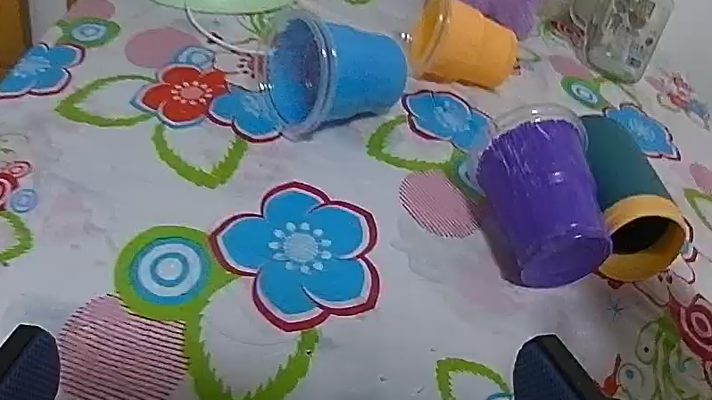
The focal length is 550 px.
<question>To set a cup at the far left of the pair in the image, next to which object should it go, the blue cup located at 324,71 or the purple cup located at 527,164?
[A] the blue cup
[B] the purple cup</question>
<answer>[A] the blue cup</answer>
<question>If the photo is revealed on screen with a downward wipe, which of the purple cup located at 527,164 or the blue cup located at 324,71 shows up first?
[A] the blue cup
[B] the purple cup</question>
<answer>[A] the blue cup</answer>
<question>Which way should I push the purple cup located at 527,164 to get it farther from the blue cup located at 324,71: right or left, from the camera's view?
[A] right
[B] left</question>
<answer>[A] right</answer>
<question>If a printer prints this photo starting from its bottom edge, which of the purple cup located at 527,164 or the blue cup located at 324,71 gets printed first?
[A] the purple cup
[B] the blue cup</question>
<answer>[A] the purple cup</answer>
